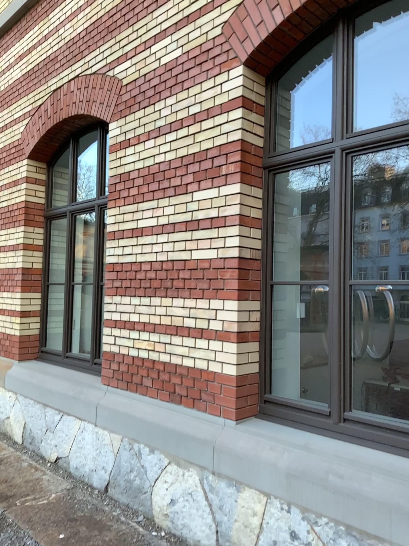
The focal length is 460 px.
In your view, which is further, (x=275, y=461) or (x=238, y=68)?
(x=238, y=68)

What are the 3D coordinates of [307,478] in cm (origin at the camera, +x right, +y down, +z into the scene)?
(54, 109, 242)

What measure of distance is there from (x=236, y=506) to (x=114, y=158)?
2925 millimetres

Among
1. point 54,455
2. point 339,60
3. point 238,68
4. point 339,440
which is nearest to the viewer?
point 339,440

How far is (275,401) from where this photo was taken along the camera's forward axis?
3048mm

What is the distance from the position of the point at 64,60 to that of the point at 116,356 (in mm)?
3156

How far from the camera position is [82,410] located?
13.1ft

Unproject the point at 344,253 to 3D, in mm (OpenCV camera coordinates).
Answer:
(825, -117, 2693)

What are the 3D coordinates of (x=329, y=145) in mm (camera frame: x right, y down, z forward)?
(766, -782, 2794)

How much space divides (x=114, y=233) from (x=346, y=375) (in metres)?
2.30

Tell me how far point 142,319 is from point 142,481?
1.19 metres

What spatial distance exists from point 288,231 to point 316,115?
221 cm

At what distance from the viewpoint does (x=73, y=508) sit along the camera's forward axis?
11.3 feet

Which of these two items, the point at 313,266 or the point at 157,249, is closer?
the point at 157,249

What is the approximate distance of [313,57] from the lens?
3029 mm

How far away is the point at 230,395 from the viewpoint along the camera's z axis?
2981 millimetres

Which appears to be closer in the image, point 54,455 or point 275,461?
point 275,461

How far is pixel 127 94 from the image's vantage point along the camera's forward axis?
394 cm

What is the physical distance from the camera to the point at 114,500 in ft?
11.7

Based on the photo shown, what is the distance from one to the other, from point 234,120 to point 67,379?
287 centimetres

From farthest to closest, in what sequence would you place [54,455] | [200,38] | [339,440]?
[54,455] > [200,38] > [339,440]

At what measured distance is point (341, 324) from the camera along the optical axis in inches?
105

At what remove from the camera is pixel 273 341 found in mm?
3317
